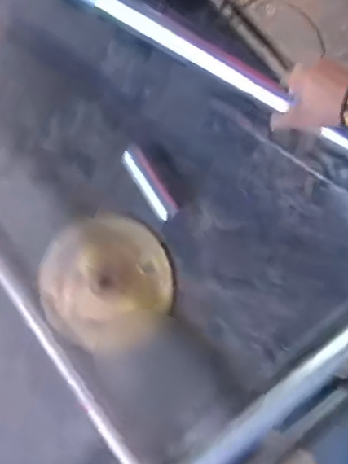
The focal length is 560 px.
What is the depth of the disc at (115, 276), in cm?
75.7
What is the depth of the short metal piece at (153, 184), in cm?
79.1
